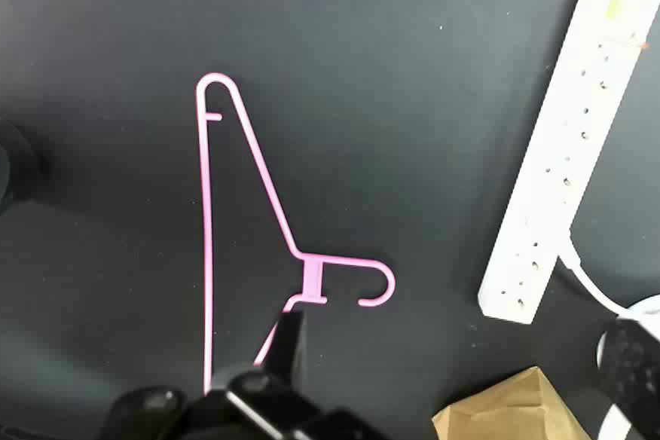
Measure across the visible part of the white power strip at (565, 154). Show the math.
Actual size ≈ 6.0 cm
Endpoints: (529, 142), (595, 165)
Size in pixels = √((595 − 529)² + (165 − 142)²) = 70 px
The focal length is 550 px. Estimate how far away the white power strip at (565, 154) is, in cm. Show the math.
Depth = focal length × actual size ÷ size in pixels = 550 × 6.0 ÷ 70 = 47.1 cm
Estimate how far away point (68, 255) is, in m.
0.590
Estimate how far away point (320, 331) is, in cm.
61.3
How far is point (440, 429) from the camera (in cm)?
62.5
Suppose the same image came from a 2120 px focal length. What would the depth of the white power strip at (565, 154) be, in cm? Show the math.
Depth = focal length × actual size ÷ size in pixels = 2120 × 6.0 ÷ 70 = 181.7 cm
